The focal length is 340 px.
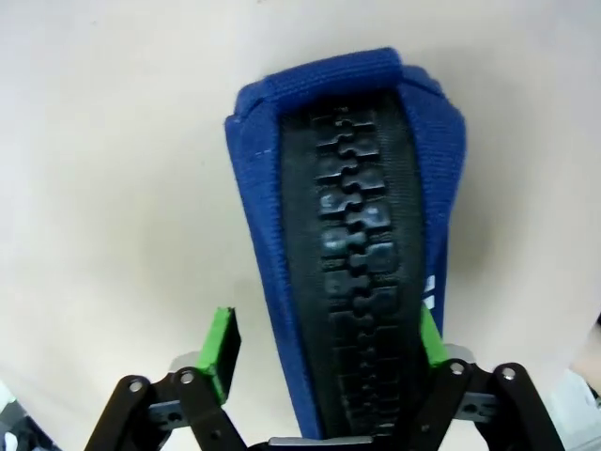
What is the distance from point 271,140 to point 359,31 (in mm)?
64

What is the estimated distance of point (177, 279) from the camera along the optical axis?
16.9cm

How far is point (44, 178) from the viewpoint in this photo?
145 mm

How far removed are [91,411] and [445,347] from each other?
0.326 m

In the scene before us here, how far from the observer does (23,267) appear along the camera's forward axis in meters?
0.176

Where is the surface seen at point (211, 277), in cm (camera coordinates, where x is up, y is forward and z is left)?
(-2.2, 16.7, 4.5)

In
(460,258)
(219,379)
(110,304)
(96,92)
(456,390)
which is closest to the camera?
(456,390)

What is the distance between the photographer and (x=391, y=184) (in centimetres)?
8.0

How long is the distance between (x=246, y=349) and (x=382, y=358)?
0.119 meters

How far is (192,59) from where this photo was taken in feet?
0.388

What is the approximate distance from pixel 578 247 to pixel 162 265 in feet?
0.742

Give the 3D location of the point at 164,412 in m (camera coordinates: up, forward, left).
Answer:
(-0.056, 0.091, 0.042)

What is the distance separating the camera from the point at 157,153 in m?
0.138

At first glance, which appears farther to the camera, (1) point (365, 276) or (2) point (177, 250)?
(2) point (177, 250)

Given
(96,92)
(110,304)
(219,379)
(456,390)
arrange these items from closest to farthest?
(456,390) → (219,379) → (96,92) → (110,304)

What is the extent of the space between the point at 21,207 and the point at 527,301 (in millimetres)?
301

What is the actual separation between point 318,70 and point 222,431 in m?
0.101

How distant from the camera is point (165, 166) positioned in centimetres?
14.0

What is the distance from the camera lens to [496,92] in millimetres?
116

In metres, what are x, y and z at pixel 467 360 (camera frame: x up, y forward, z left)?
(-0.042, 0.097, -0.054)

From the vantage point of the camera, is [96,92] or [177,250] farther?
[177,250]

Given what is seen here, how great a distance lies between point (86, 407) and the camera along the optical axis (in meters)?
0.256

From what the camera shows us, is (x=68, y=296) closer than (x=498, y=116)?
No
